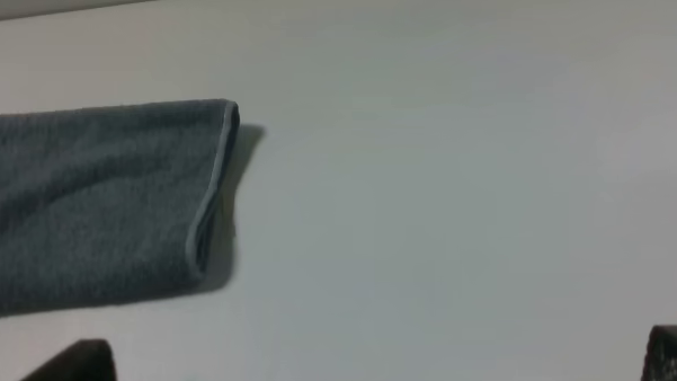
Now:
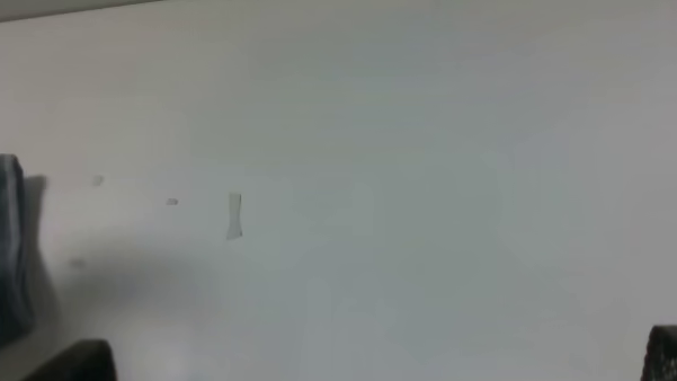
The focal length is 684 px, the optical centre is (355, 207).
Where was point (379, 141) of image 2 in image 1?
[376, 142]
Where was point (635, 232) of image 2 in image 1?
[634, 233]
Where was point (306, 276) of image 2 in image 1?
[305, 280]
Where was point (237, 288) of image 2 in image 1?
[235, 292]
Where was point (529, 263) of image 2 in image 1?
[528, 264]
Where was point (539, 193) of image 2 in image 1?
[536, 194]
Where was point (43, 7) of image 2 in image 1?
[36, 9]
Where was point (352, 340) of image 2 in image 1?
[351, 344]
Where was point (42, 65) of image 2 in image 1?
[35, 68]
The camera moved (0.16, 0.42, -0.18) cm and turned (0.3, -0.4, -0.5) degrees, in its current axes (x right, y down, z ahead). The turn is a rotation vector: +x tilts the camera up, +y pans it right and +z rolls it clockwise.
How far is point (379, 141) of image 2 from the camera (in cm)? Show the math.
Match in image 1: (376, 142)
Lens distortion: small
Corrected for the turn = (376, 142) rotated by (-0.3, 0.4, 0.5) degrees = (381, 146)
Disparity in y = 146 - 141 = 5 px, too small to triangulate
Estimated depth ≈ 51.7 cm
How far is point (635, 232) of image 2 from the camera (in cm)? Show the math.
Match in image 1: (634, 233)
Lens distortion: small
Corrected for the turn = (634, 233) rotated by (-0.3, 0.4, 0.5) degrees = (639, 239)
Disparity in y = 239 - 232 = 7 px, too small to triangulate
Estimated depth ≈ 44.7 cm
